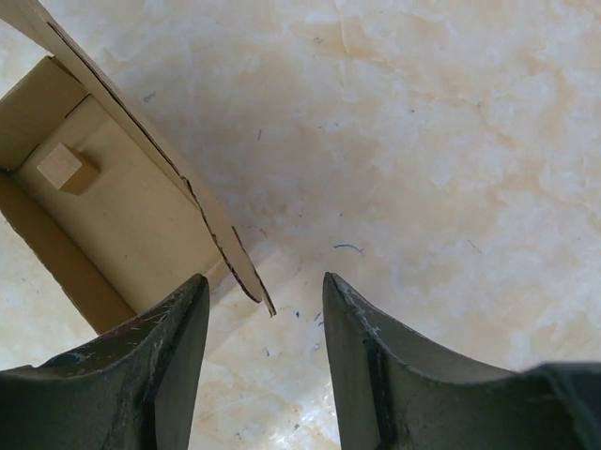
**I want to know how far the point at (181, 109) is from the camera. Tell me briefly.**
Roughly 0.301 metres from the viewpoint.

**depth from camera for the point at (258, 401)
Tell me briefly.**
Around 0.279 metres.

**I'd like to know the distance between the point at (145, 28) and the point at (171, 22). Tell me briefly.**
~0.021 metres

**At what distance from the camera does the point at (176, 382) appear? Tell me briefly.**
It's roughly 0.094 metres from the lens.

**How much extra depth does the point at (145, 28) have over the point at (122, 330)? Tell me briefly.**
About 0.217 metres.

